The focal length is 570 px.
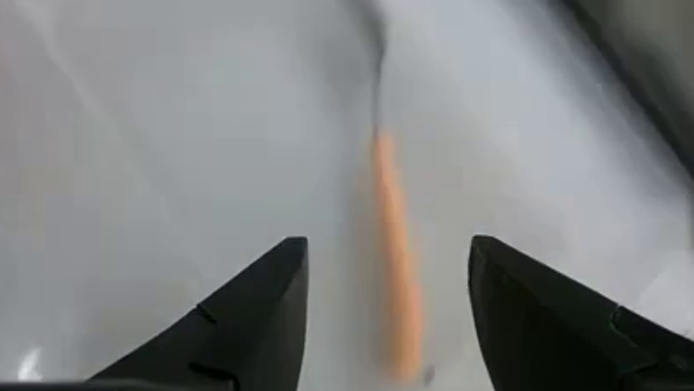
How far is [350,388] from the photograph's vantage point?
0.250 m

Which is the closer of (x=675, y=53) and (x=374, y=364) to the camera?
(x=374, y=364)

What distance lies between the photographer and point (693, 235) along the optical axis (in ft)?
1.053

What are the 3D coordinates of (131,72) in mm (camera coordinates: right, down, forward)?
(-97, -55, 252)

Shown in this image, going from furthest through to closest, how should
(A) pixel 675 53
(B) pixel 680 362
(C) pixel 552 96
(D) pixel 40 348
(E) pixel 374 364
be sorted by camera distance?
(A) pixel 675 53 → (C) pixel 552 96 → (E) pixel 374 364 → (D) pixel 40 348 → (B) pixel 680 362

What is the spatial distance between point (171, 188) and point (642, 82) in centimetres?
26.5

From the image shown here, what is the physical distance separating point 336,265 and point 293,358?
0.553ft

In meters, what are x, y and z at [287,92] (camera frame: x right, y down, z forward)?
(-0.028, -0.049, 0.271)

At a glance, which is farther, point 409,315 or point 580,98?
point 580,98

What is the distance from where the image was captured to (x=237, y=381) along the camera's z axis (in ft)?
0.201

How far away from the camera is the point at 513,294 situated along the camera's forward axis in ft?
0.278

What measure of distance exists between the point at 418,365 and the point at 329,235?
70 mm

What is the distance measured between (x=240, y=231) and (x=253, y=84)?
7.0cm

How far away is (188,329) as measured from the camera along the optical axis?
0.232 feet

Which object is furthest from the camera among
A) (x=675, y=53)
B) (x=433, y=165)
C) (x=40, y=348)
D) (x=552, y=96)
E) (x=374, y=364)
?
(x=675, y=53)

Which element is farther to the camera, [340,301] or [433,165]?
[433,165]

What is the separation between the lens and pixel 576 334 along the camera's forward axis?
6.9 cm

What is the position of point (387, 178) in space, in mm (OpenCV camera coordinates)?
(18, -8, 262)

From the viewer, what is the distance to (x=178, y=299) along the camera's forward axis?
0.780 feet

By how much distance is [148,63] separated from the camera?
0.255 metres

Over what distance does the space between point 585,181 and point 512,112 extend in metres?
0.055

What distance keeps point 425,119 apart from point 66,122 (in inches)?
6.53

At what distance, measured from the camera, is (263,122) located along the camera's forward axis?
26.4 cm
